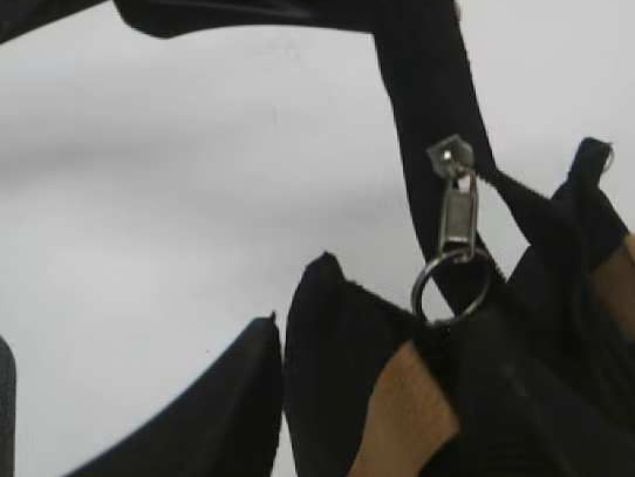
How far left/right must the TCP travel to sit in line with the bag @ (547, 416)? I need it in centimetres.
Right 2.4 centimetres

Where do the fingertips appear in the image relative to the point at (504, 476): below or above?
Above

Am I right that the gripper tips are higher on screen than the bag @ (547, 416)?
Yes

